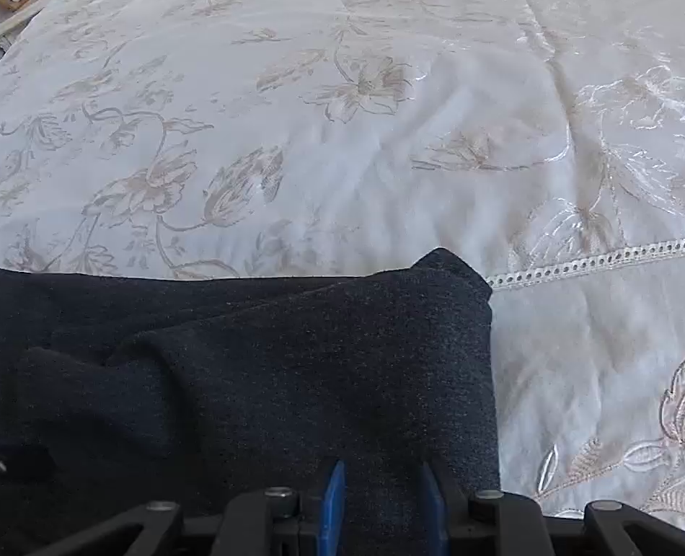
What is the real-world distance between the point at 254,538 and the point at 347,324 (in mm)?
119

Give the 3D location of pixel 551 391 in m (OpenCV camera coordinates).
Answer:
(0.091, 0.048, 0.216)

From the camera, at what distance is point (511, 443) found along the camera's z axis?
0.691 feet

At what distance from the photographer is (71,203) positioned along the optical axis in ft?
1.305

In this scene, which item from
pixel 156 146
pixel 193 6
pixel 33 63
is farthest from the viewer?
pixel 33 63

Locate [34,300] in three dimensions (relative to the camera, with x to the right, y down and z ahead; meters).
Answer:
(-0.226, 0.010, 0.346)

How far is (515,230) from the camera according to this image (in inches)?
10.36

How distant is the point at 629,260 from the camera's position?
23.3 cm

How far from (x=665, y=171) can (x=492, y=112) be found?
0.113 meters

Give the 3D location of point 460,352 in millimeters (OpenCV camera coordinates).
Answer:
(43, 27, 191)

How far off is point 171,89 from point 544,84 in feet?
1.051

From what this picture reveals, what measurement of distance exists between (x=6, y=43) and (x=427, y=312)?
78.86 inches

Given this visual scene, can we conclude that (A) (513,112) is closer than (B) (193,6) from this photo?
Yes

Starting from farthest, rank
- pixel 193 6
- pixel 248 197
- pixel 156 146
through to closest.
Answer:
pixel 193 6, pixel 156 146, pixel 248 197

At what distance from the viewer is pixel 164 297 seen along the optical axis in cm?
30.0

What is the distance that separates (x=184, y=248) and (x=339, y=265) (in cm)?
10.9

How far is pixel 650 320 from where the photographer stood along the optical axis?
0.704ft

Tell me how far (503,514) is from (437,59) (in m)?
0.346

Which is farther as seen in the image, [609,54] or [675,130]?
[609,54]

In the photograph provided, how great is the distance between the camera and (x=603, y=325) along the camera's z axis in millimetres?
223

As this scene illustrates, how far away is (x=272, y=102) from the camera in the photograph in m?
0.387

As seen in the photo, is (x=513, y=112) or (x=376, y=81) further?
(x=376, y=81)

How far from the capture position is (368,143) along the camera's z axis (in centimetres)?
32.9
